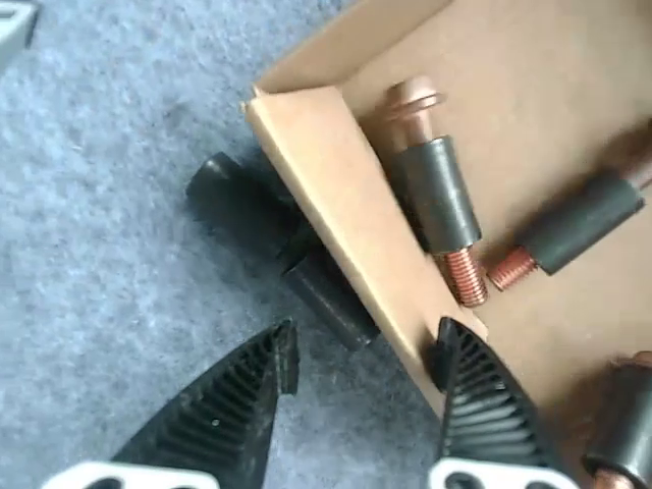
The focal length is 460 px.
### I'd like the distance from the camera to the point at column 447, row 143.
About 13.4 cm

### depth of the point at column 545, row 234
About 13.9 cm

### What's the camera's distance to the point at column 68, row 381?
About 13.9 cm

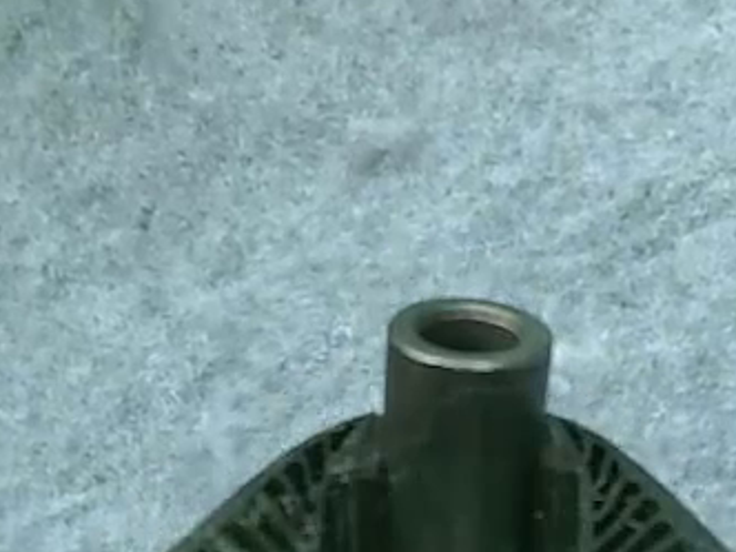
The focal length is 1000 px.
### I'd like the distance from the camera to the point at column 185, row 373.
About 20.9 cm

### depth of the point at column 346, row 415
About 19.7 cm

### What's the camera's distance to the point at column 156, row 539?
About 20.5 cm

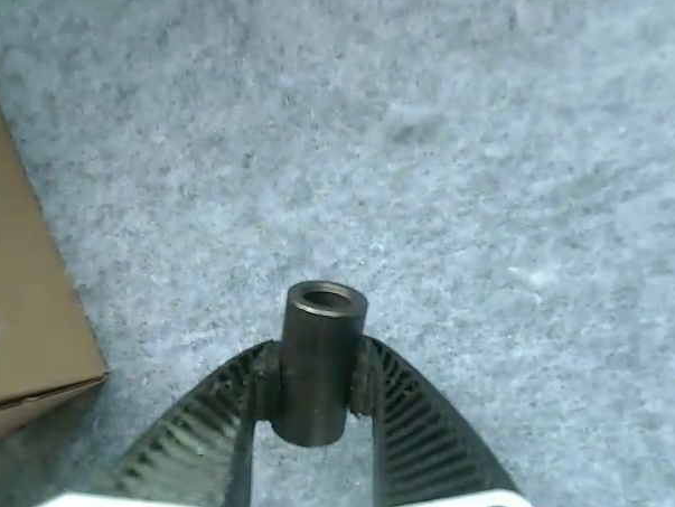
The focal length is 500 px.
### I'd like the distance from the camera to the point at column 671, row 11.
About 13.8 cm

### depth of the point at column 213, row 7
About 17.1 cm

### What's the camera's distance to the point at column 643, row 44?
About 14.0 cm

